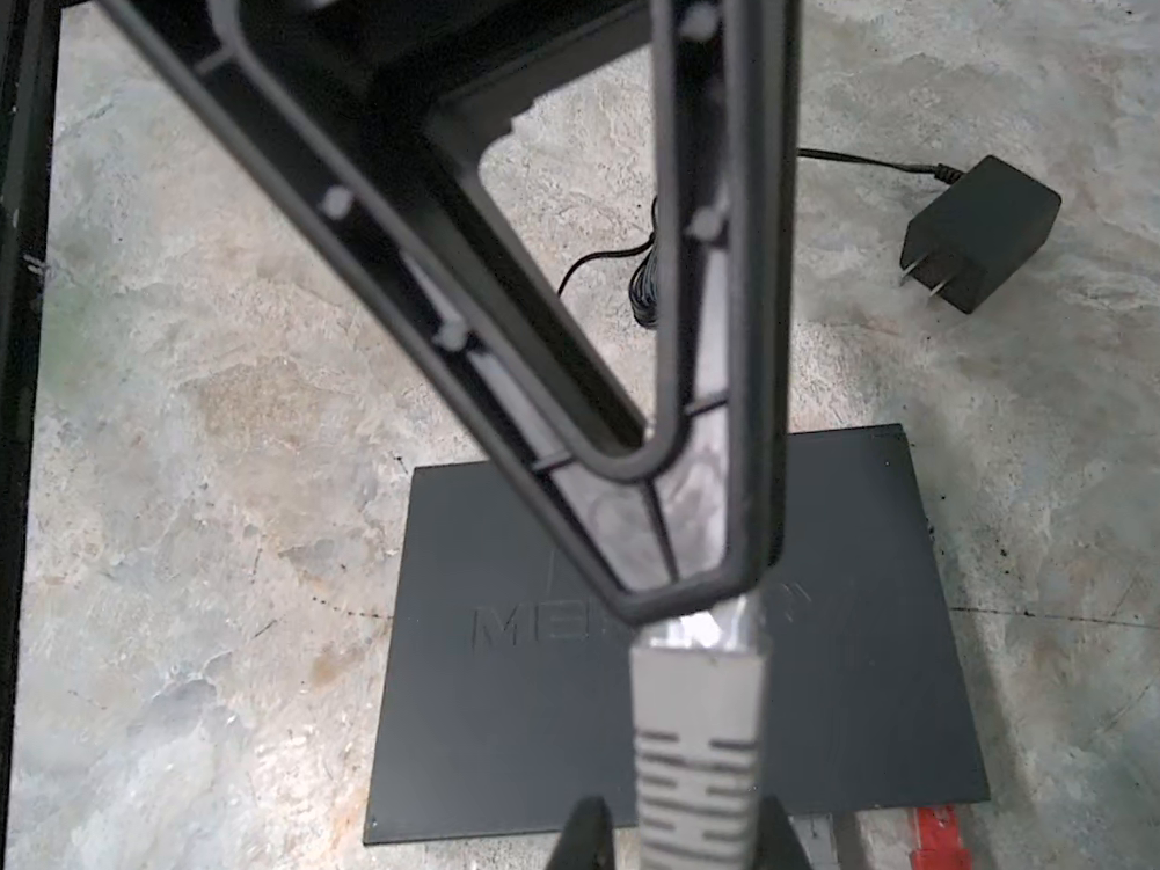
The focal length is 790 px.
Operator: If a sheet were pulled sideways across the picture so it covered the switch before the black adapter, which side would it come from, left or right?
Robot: left
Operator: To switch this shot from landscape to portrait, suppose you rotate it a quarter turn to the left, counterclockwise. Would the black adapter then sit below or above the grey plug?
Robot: above
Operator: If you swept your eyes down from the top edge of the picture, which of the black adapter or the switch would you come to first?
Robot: the black adapter
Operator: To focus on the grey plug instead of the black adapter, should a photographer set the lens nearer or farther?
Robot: nearer
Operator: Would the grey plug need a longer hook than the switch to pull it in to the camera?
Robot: no
